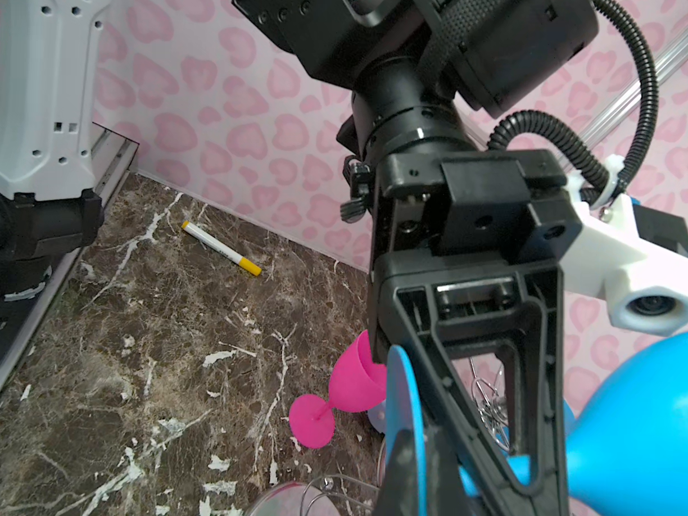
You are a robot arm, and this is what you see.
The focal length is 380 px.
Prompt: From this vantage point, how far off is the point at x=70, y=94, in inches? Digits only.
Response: 14.3

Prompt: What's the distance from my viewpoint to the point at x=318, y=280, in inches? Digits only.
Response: 31.0

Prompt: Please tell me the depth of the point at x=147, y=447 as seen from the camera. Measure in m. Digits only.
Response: 0.468

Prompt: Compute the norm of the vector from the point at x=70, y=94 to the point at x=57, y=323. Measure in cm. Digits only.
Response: 25.3

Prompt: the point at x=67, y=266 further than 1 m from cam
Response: No.

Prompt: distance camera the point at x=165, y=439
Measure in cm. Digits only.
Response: 48.2

